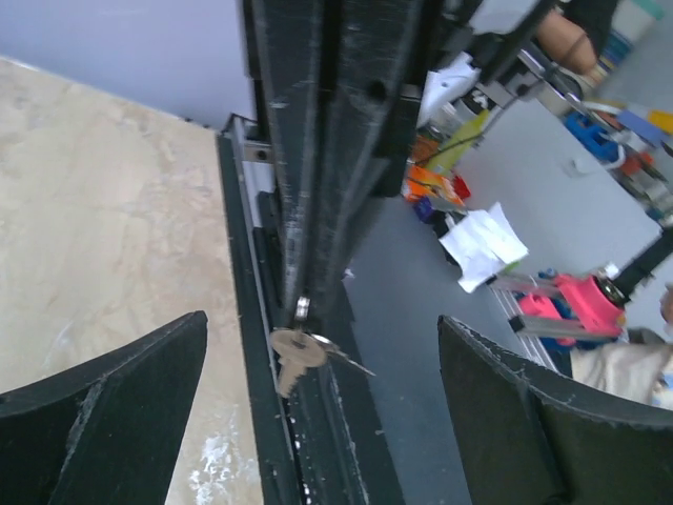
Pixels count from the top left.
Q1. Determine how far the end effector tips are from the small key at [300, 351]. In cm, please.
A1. 1.3 centimetres

